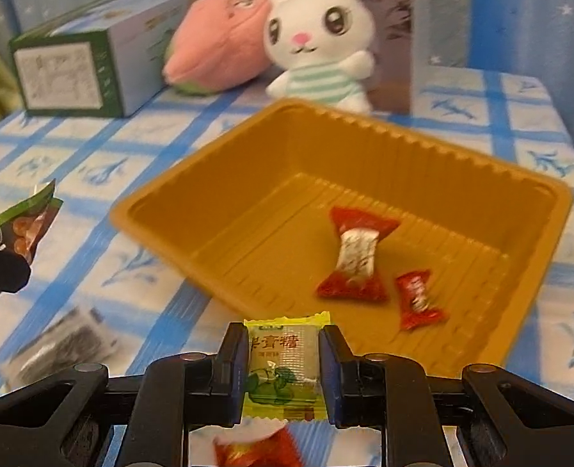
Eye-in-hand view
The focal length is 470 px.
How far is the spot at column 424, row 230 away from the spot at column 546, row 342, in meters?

~0.136 meters.

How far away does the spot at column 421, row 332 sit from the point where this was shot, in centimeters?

~30.7 centimeters.

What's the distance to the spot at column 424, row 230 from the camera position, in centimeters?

~37.9 centimeters.

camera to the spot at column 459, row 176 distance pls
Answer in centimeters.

~35.1 centimeters.

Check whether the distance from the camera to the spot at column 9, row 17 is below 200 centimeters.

Yes.

